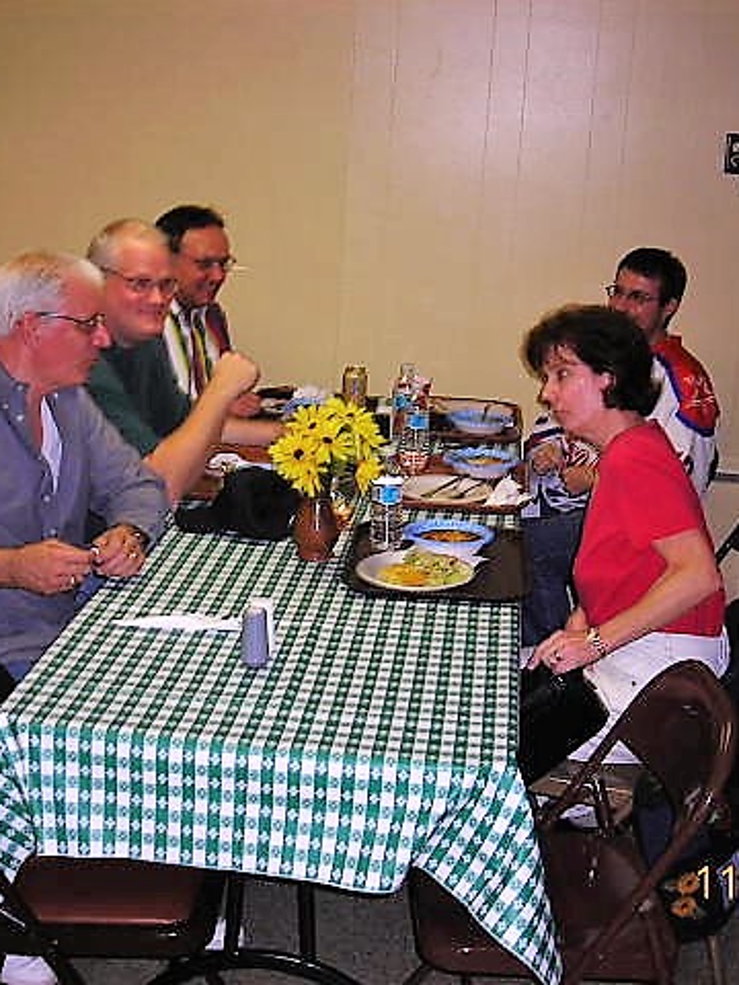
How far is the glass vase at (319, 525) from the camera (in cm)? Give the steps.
Endpoints: (316, 495), (316, 563)
Real size ≈ 13.5 cm
Size in the image = 563 − 495 = 68 px
Focal length ≈ 1440 px
Depth = focal length × real size ÷ size in the image = 1440 × 13.5 ÷ 68 = 285.9 cm
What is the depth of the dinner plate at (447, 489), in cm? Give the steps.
Endpoints: (403, 488), (492, 491)
Real size ≈ 20.8 cm
Size in the image = √((492 − 403)² + (491 − 488)²) = 89 px
Depth = focal length × real size ÷ size in the image = 1440 × 20.8 ÷ 89 = 336.5 cm
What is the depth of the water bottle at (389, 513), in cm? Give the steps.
Endpoints: (387, 474), (386, 550)
Real size ≈ 15.5 cm
Size in the image = √((387 − 386)² + (550 − 474)²) = 76 px
Depth = focal length × real size ÷ size in the image = 1440 × 15.5 ÷ 76 = 293.7 cm
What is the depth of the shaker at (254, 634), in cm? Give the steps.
Endpoints: (258, 600), (254, 668)
Real size ≈ 11.0 cm
Size in the image = √((258 − 254)² + (668 − 600)²) = 68 px
Depth = focal length × real size ÷ size in the image = 1440 × 11.0 ÷ 68 = 232.9 cm
